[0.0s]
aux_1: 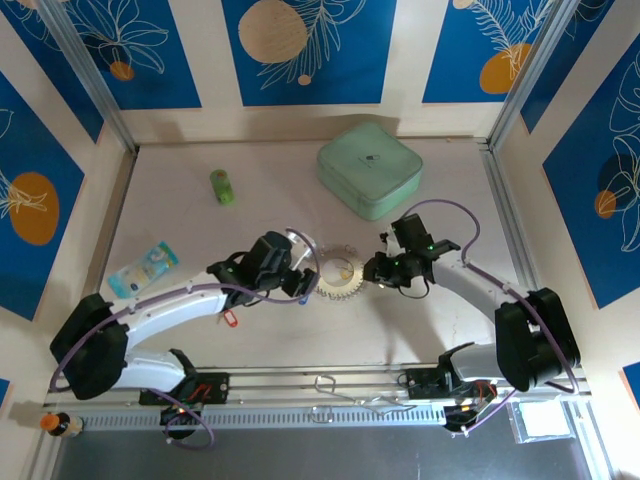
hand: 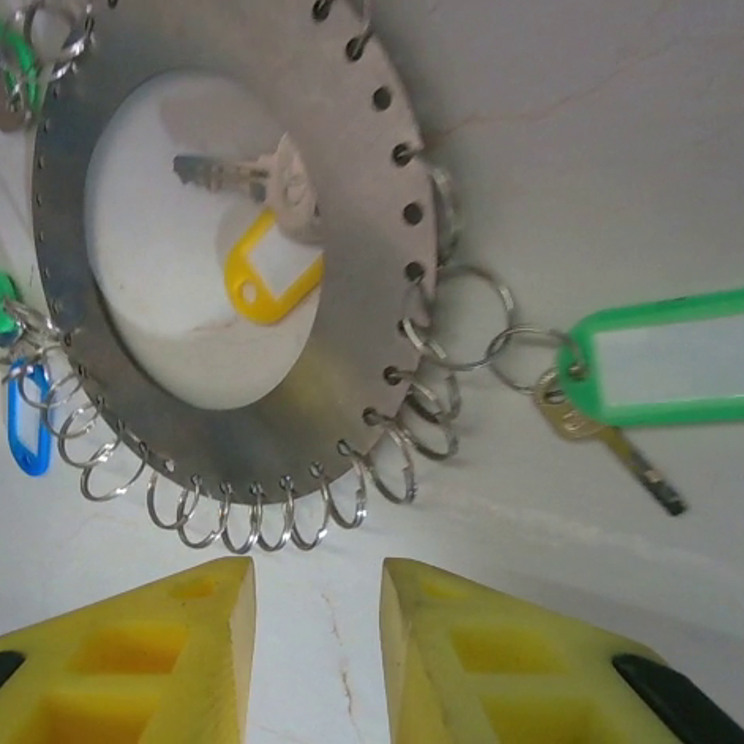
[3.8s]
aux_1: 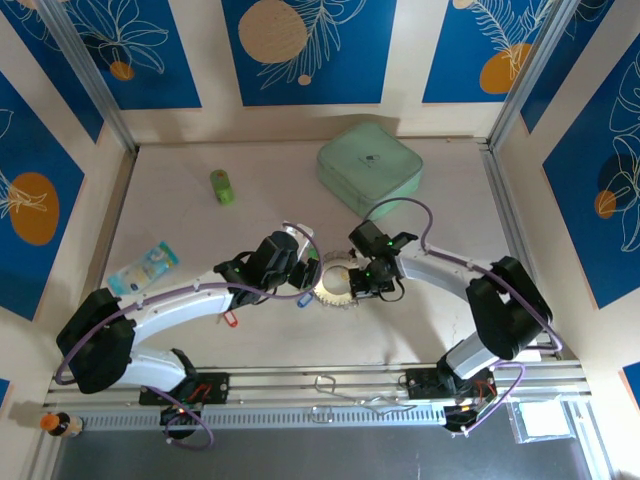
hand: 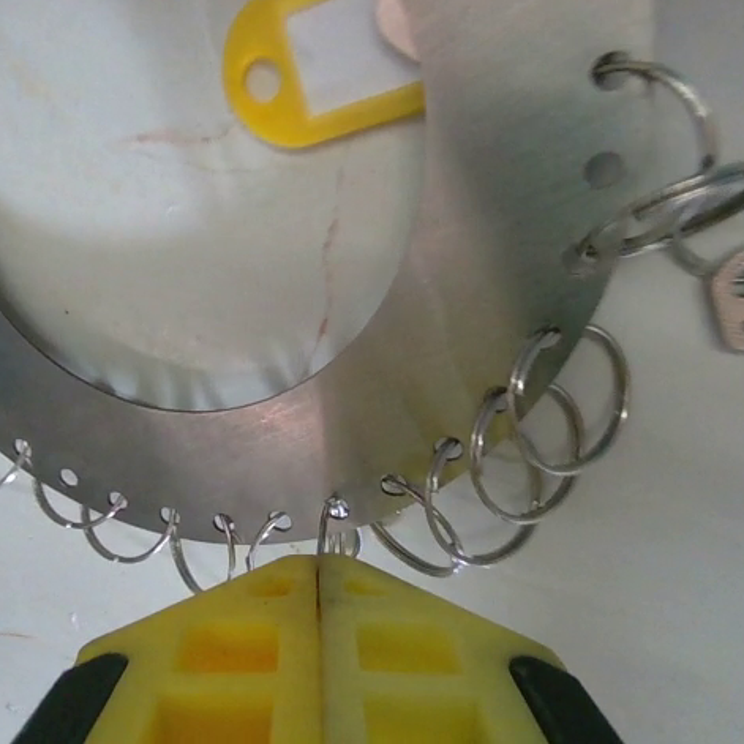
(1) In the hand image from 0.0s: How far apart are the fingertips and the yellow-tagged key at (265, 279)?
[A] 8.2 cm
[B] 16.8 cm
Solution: A
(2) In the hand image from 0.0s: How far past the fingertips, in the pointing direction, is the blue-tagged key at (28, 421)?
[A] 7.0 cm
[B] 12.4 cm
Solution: B
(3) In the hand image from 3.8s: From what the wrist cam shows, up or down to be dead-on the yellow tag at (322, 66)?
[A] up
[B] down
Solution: A
